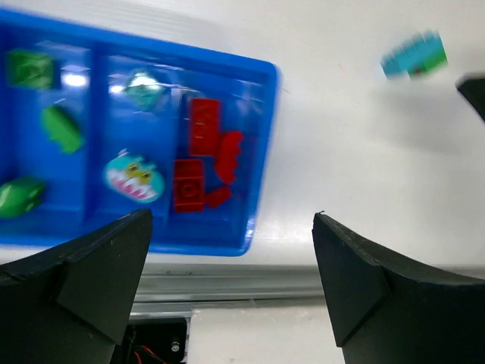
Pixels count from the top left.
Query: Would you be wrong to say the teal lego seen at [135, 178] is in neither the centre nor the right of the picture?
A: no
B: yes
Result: A: no
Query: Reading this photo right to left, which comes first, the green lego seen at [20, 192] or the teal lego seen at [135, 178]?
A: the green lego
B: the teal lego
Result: B: the teal lego
